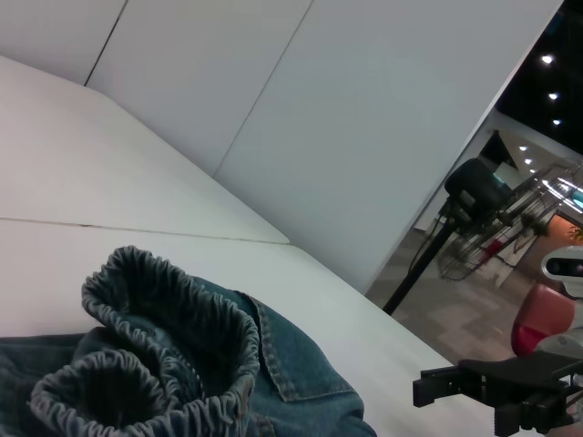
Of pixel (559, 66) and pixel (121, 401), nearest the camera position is pixel (121, 401).
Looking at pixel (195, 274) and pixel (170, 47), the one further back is pixel (170, 47).
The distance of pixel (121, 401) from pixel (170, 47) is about one hundred three centimetres.
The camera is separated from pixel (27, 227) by fifty centimetres.
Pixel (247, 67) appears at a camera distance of one hundred twelve centimetres.
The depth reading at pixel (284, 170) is one hundred eight centimetres.
